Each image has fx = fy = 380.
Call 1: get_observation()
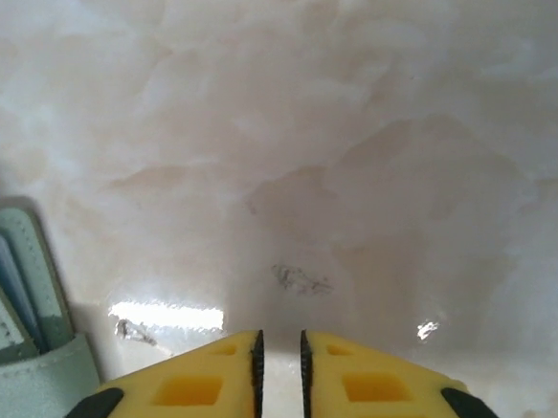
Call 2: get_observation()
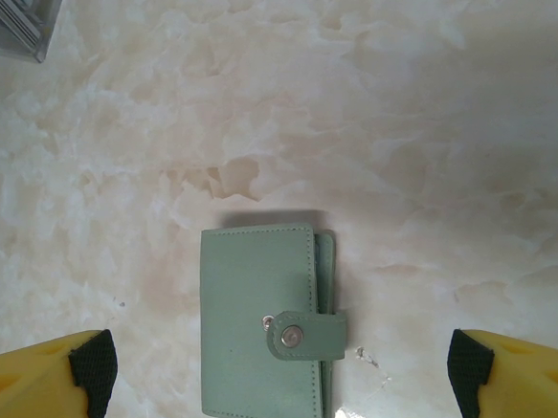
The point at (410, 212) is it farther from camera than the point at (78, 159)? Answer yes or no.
no
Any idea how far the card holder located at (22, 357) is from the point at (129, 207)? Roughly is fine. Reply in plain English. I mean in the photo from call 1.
A string stretched from the card holder located at (22, 357) to the point at (129, 207) would measure 50 mm.
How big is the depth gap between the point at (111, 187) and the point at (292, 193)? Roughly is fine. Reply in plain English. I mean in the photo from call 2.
The point at (111, 187) is more remote from the camera than the point at (292, 193) by 75 mm.
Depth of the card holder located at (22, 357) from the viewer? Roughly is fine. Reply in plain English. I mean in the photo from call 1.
The camera sees the card holder located at (22, 357) at a depth of 102 mm.
